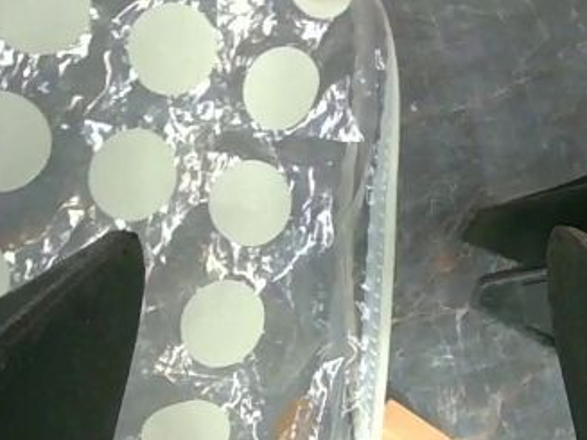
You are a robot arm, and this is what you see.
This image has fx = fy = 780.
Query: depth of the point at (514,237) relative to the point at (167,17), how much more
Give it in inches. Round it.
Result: The point at (514,237) sits 4 inches further back.
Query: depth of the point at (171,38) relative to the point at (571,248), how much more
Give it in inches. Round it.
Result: The point at (171,38) sits 4 inches further back.
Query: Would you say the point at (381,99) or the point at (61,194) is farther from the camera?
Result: The point at (381,99), it's more distant.
